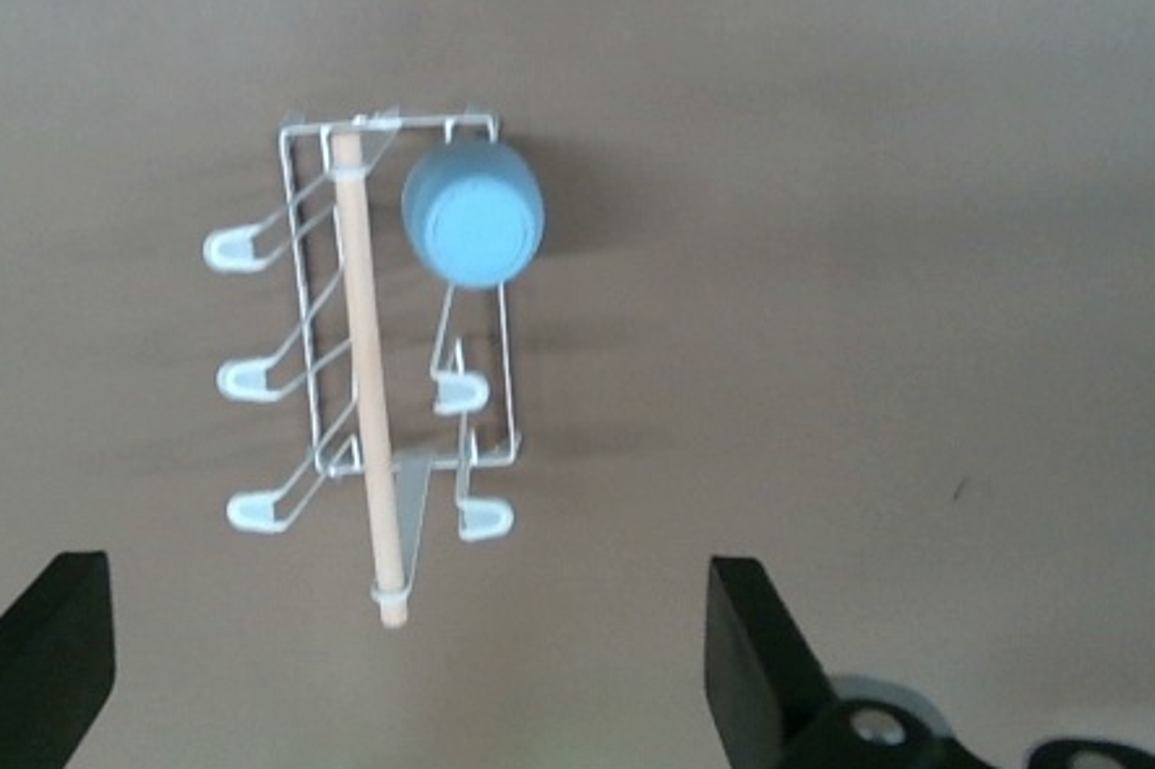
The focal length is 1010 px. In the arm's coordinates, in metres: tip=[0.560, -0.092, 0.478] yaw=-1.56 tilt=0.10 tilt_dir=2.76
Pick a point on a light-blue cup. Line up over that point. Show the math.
Light-blue cup: pixel (475, 207)
Spot straight below the gripper: (475, 247)
Error right in the image ≈ 0.000 m
Error up in the image ≈ 0.019 m
Image right, in the arm's axes = (cos(yaw), sin(yaw)) = (cos(-1.56), sin(-1.56)) = (0.011, -1.000)
Image up, in the arm's axes = (-sin(yaw), cos(yaw)) = (1.000, 0.011)
Move = error right × image right + error up × image up = 0.000 × (0.011, -1.000) + 0.019 × (1.000, 0.011) = (0.019, 0.000) m
Target = tip + move = (0.560, -0.092) + (0.019, 0.000) = (0.579, -0.092) m
Distance to move = √(0.019² + 0.000²) = 0.019 m
Already lined up (within 0.02 m)? 0.019 < 0.02, so yes
